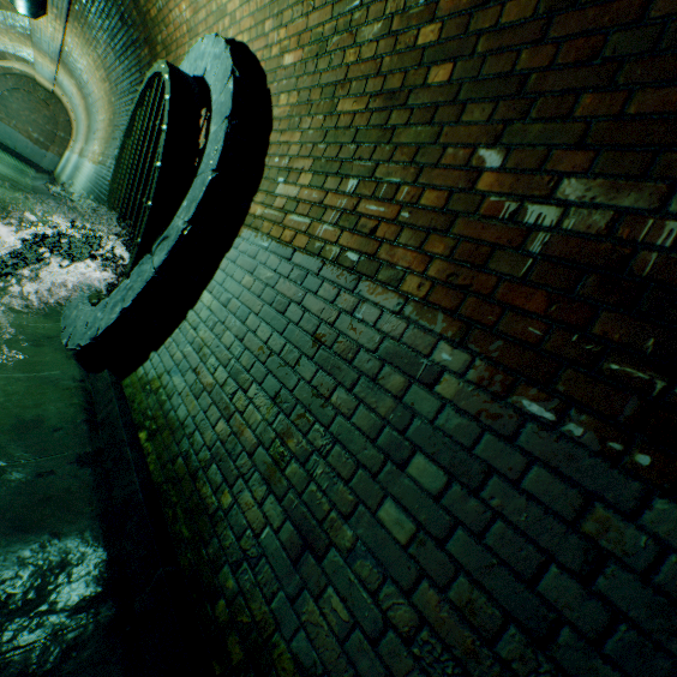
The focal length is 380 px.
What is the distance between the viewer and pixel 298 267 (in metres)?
2.17

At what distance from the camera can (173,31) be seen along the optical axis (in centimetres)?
504

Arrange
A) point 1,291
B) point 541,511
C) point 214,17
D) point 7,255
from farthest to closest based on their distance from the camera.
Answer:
point 7,255, point 1,291, point 214,17, point 541,511

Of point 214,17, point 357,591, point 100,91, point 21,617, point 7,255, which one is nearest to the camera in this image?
point 357,591

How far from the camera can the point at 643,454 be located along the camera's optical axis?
2.98 ft

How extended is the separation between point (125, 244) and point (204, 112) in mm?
1757

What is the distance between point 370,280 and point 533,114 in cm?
85

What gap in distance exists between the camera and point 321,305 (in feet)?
6.27

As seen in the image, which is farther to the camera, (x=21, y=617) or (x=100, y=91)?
(x=100, y=91)

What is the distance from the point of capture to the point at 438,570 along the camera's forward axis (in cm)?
110

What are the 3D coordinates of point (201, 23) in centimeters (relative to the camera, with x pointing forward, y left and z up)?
(427, 150, 342)

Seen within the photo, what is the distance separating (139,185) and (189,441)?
9.67ft

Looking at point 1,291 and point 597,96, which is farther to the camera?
point 1,291

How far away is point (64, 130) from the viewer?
983 inches

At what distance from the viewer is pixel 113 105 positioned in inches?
393

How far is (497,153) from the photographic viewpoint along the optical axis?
4.88ft

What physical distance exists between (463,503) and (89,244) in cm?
570

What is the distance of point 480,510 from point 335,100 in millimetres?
2407

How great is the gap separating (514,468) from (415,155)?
142 centimetres

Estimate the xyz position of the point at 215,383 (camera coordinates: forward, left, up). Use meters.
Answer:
(2.29, 0.74, -0.27)

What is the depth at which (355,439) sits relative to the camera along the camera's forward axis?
1.47 metres

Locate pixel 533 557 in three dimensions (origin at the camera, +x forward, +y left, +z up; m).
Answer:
(0.97, -0.50, -0.56)

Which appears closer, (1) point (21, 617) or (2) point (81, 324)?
(1) point (21, 617)
